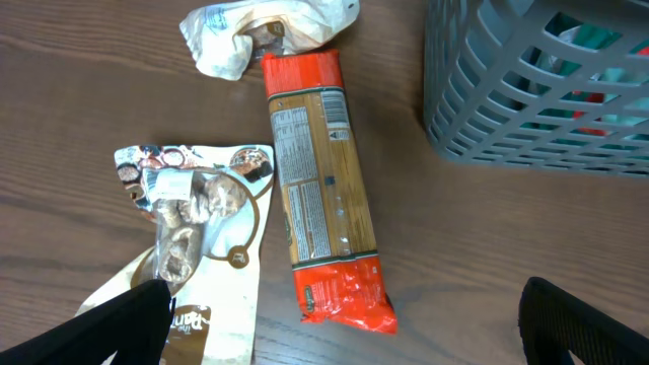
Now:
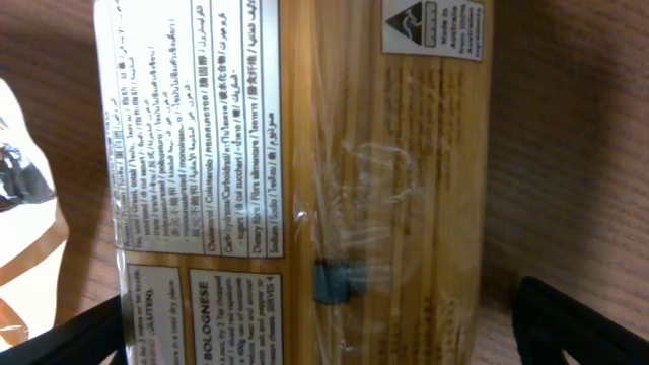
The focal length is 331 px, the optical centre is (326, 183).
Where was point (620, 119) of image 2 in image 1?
[401, 140]
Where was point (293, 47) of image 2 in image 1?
[320, 134]
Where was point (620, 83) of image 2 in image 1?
[398, 133]
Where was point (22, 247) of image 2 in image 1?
[260, 191]
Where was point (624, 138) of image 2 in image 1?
[404, 145]
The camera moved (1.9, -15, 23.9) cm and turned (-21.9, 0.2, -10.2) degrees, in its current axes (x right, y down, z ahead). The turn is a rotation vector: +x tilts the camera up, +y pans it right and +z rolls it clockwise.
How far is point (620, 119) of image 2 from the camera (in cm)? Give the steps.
Same point in image 1: (401, 140)
Lens distortion: small
Without the rotation = (401, 140) rotated by (21.9, -0.2, 10.2) degrees = (429, 15)
Parallax in x = 429 - 620 = -191 px
Pixels from centre = 429 - 326 = 103 px
Depth = (focal length · move right - pixels from centre · move ahead) / parallax = (331 · 1.9 - 103 · 23.9) / (-191) = (628.9 - 2461.7) / (-191) = -1832.8 / (-191) = 9.6 cm
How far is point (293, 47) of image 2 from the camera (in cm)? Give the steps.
Same point in image 1: (320, 134)
Lens distortion: small
Without the rotation = (320, 134) rotated by (21.9, -0.2, 10.2) degrees = (340, -10)
Parallax in y = -10 - 47 = -57 px
Pixels from centre = -10 - 183 = -193 px
Depth = (focal length · move down - pixels from centre · move ahead) / parallax = (331 · (-15) - (-193) · 23.9) / (-57) = (-4965 - (-4612.7)) / (-57) = -352.3 / (-57) = 6.2 cm
